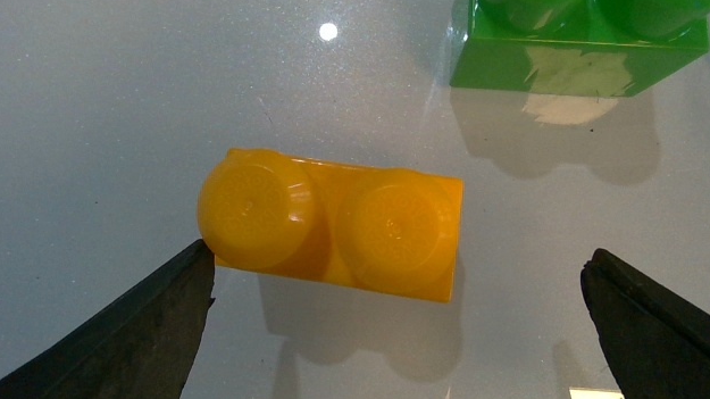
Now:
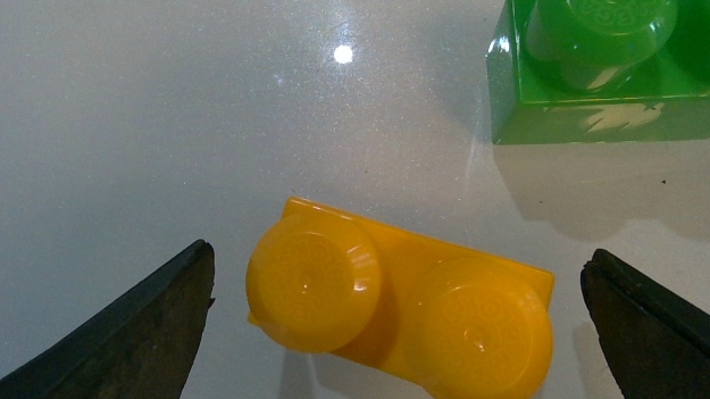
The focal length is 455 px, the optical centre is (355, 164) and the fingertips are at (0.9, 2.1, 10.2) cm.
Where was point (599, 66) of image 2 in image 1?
[537, 6]
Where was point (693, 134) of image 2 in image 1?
[619, 87]
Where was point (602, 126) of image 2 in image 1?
[541, 70]
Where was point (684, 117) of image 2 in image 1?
[609, 66]
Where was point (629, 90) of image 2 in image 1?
[563, 34]
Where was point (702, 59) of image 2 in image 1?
[623, 12]
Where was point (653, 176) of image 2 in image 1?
[583, 125]
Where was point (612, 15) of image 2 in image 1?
out of view
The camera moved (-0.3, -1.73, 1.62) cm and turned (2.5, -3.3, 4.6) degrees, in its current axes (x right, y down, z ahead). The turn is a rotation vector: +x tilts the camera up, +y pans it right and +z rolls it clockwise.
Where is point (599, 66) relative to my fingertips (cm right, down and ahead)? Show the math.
Match in image 1: (537, 6)
Lens distortion: small
Without the rotation = (537, 6) rotated by (-2.5, 3.3, -4.6) degrees = (552, 9)
Shift in y = 9 - 66 = -57 px
Pixels from centre = 9 - 164 = -155 px
Depth = (focal length * move down - pixels from centre * move ahead) / shift = (455 * (-1.73) - (-155) * 1.62) / (-57) = (-787.15 - (-251.1)) / (-57) = -536.05 / (-57) = 9.4 cm
Right of the camera = (x - centre x) * depth / focal length = (599 - 355) * 9.4 / 455 = 5.0 cm
Down from the camera = (y - centre y) * depth / focal length = (66 - 164) * 9.4 / 455 = -2.0 cm
Offset = (right, down, depth) - fingertips = (5.0, -2.0, 9.4) - (0.9, 2.1, 10.2) = (4.1, -4.1, -0.8) cm
Is that point where the fingertips would close? no
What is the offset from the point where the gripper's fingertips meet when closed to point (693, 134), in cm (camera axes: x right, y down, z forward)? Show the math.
Match in image 1: (619, 87)
Lens distortion: small
Without the rotation = (619, 87) rotated by (-2.5, 3.3, -4.6) degrees = (647, 82)
Shift in y = 82 - 134 = -52 px
Pixels from centre = 82 - 164 = -82 px
Depth = (focal length * move down - pixels from centre * move ahead) / shift = (455 * (-1.73) - (-82) * 1.62) / (-52) = (-787.15 - (-132.84)) / (-52) = -654.31 / (-52) = 12.6 cm
Right of the camera = (x - centre x) * depth / focal length = (693 - 355) * 12.6 / 455 = 9.4 cm
Down from the camera = (y - centre y) * depth / focal length = (134 - 164) * 12.6 / 455 = -0.8 cm
Offset = (right, down, depth) - fingertips = (9.4, -0.8, 12.6) - (0.9, 2.1, 10.2) = (8.5, -2.9, 2.4) cm
Is that point where the fingertips would close? no
